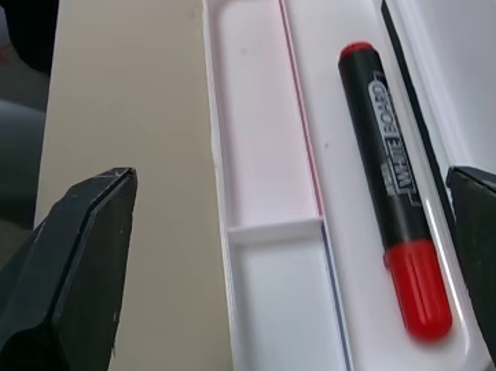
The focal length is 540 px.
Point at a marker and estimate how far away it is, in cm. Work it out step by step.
Pixel: (410, 249)
Edges: (373, 198), (415, 186)
Span in the image = √((415 − 373)² + (198 − 186)²) = 44 px
Real span ≈ 1.6 cm
Distance = focal length × real span ÷ span in the image = 540 × 1.6 ÷ 44 = 19.6 cm
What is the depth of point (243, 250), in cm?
20.6
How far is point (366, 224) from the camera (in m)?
0.206
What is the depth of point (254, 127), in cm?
23.3
